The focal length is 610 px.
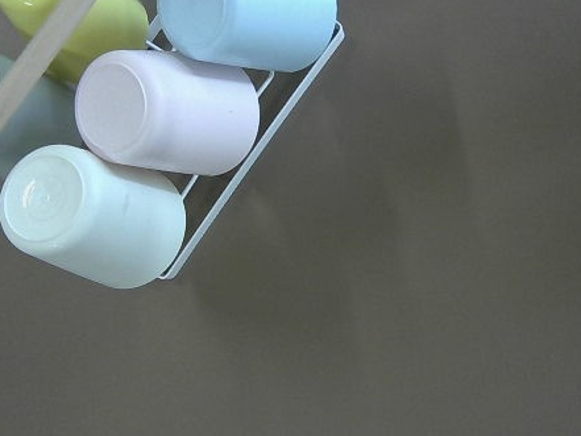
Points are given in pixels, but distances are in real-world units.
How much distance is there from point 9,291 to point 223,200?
18.3 cm

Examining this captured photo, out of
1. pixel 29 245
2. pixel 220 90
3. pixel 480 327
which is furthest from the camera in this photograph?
pixel 480 327

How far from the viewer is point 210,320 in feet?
1.475

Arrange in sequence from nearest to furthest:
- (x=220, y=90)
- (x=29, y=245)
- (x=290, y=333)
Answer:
(x=29, y=245) < (x=220, y=90) < (x=290, y=333)

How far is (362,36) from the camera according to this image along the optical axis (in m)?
0.446

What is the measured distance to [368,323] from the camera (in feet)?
1.395

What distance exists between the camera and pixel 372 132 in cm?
43.8

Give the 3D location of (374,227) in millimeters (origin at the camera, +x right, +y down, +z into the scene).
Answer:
(60, 6, 431)

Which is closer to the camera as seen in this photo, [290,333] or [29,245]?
[29,245]

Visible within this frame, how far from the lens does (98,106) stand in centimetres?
31.6

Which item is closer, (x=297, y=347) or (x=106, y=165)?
(x=106, y=165)

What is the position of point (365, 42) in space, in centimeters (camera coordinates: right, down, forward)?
(5.5, -13.0, 44.6)

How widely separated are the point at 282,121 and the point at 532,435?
273 mm

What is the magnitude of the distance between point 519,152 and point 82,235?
286 millimetres

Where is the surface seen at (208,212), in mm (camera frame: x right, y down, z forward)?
(-60, -4, 453)

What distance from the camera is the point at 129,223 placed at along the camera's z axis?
326 millimetres

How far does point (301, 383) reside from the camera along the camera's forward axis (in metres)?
0.431

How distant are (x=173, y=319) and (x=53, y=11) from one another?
0.765 feet

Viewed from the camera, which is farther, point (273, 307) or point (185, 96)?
point (273, 307)

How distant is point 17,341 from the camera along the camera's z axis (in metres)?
0.481

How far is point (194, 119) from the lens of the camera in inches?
12.79

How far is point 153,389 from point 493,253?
0.850 ft

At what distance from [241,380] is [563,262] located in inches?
9.23
